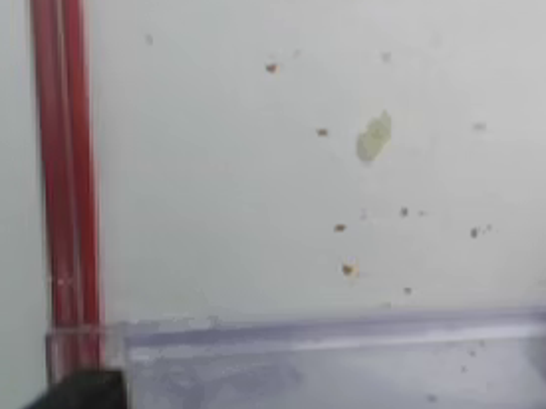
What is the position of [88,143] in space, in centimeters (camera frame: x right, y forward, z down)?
(-4.1, 22.4, -1.3)

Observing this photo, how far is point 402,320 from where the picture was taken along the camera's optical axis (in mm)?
232

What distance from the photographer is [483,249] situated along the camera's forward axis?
23.0 centimetres

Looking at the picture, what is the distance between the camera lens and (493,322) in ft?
0.76

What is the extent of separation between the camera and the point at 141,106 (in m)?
0.22

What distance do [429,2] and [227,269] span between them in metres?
0.08

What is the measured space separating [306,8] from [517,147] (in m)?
0.06

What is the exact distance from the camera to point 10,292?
0.23 meters

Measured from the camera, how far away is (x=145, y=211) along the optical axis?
227 millimetres

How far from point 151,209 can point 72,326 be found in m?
0.03

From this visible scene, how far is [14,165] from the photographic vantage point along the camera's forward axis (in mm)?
224

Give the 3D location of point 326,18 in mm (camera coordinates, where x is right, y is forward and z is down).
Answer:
(12, 219, -42)

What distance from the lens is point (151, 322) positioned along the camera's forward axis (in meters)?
0.23

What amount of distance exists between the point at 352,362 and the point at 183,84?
77 millimetres

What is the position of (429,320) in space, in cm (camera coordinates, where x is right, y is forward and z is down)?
(3.8, 23.2, 2.8)

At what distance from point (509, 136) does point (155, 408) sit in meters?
0.10

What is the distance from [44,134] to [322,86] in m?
0.06

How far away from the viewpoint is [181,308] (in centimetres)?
23.1
